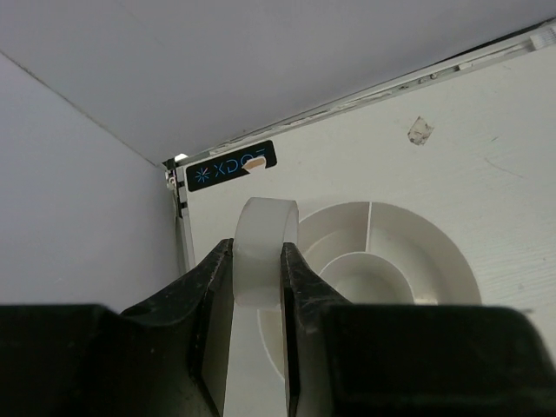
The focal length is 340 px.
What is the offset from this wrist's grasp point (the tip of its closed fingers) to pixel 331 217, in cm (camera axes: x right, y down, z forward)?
(5.4, -1.2, 12.9)

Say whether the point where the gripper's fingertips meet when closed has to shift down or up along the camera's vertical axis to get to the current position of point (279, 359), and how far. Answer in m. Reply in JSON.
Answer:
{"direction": "down", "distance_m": 0.091}

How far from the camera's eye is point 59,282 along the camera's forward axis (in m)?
0.257

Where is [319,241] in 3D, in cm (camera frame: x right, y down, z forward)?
(4.4, 2.7, 31.6)

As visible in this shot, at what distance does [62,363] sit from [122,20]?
29.4 cm

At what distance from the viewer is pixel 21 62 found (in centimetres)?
27.4

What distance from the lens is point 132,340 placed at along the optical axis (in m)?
0.046

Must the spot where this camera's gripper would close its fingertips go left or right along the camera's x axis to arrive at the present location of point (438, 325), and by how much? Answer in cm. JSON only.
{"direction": "right", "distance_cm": 2.2}

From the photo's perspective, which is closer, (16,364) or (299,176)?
(16,364)

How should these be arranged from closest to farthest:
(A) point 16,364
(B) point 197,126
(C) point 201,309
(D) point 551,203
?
(A) point 16,364 → (C) point 201,309 → (D) point 551,203 → (B) point 197,126

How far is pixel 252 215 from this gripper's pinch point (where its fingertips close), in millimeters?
17

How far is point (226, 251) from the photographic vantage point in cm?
13.2

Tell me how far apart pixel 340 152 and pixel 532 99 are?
7.56 inches

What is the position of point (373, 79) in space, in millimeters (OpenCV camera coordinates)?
(117, -153, 392)

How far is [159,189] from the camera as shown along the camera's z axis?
0.435 meters

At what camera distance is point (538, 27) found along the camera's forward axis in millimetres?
368

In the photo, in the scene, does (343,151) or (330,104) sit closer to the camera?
(343,151)

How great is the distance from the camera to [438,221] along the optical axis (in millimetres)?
322

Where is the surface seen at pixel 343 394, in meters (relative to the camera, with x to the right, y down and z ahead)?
(0.008, 0.019, 0.036)

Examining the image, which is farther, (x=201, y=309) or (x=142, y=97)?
(x=142, y=97)

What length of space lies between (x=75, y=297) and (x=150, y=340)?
26.4 centimetres

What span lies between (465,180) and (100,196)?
0.353m

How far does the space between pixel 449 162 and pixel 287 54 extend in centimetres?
19.1

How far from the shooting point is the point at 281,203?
169mm

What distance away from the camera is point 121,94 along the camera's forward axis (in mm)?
325

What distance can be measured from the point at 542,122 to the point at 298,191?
0.245 m

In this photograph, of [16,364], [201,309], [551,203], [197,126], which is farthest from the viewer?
[197,126]
